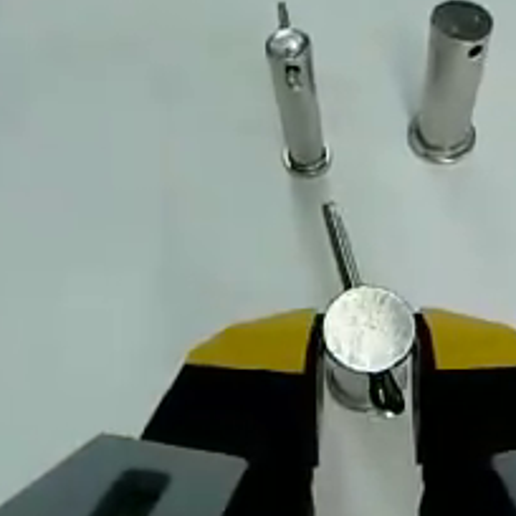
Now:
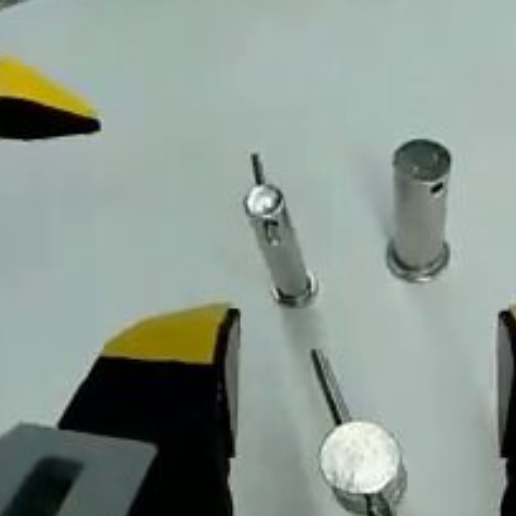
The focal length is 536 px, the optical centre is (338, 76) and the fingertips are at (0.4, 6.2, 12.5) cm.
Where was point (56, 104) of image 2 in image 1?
out of view
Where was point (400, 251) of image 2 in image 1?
[424, 129]
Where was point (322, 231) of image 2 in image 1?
[343, 99]
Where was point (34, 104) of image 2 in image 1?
out of view
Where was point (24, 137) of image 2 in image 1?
out of view
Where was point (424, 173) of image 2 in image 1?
[464, 33]
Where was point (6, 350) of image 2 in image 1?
[0, 210]
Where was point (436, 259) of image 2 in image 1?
[461, 142]
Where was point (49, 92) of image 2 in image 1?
out of view
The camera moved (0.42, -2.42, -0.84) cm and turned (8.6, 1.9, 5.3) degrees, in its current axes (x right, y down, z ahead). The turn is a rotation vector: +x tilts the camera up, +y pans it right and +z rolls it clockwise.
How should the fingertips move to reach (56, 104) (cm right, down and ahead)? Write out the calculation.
In image 1: out of view, so can't triangulate
Depth by eye ≈ 17.9 cm
Right of the camera ≈ -10.4 cm
Down from the camera ≈ 1.0 cm
From the fingertips = (right, down, depth) - fingertips = (-10.4, 1.0, 17.9) - (0.4, 6.2, 12.5) = (-10.8, -5.2, 5.4) cm
Would closing now pinch that exact spot? no
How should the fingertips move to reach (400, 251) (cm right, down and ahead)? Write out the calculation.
In image 1: (424, 129)
Lens distortion: too large to triangulate
Depth by eye ≈ 20.5 cm
Right of the camera ≈ 2.5 cm
Down from the camera ≈ 7.0 cm
From the fingertips = (right, down, depth) - fingertips = (2.5, 7.0, 20.5) - (0.4, 6.2, 12.5) = (2.1, 0.8, 8.0) cm
Would closing now pinch that exact spot? no
